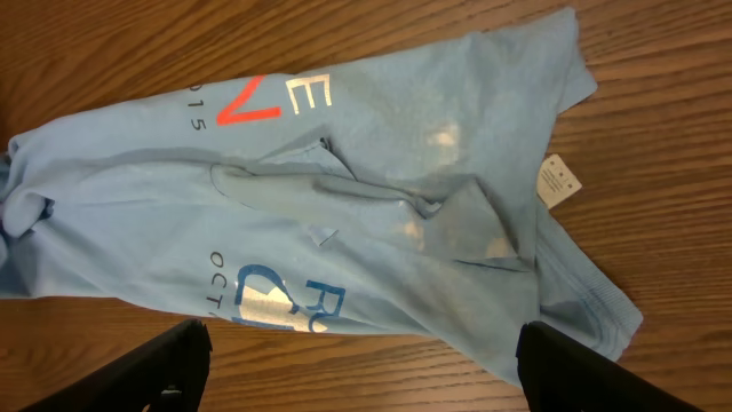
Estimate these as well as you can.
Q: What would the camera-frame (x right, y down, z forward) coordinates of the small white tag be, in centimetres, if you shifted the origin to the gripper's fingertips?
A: (12.1, -4.8, 13.3)
